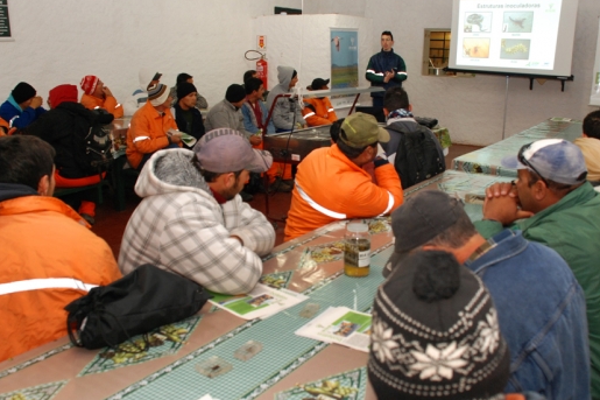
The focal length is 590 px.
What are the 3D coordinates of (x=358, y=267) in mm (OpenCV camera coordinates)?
(217, 251, 2187)

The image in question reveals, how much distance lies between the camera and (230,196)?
231 cm

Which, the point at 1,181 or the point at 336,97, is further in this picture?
the point at 336,97

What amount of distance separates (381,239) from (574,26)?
6.64 meters

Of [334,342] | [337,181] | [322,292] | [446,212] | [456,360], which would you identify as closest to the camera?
[456,360]

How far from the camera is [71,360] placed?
164 centimetres

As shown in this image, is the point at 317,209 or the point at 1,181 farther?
the point at 317,209

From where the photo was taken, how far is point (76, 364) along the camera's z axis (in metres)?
1.62

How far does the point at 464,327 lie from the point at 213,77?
7.54 meters

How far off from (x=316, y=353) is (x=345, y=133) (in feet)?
4.73

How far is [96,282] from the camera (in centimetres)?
185

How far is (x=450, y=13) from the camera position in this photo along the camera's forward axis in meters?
9.04

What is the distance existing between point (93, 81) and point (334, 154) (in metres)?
3.82

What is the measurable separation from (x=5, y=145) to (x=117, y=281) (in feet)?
2.32

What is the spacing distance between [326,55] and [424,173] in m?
5.01

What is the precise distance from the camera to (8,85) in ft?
18.3

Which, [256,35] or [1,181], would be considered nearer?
[1,181]

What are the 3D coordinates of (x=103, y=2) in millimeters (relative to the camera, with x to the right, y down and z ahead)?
(-2093, -2094, 6345)

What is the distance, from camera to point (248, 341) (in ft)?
5.70

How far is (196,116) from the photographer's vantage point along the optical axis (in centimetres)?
626

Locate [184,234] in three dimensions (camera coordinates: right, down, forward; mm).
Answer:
(-385, 117, 1977)

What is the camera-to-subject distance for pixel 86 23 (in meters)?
6.20

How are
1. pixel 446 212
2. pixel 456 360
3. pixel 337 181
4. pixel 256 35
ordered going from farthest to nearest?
pixel 256 35 > pixel 337 181 > pixel 446 212 > pixel 456 360
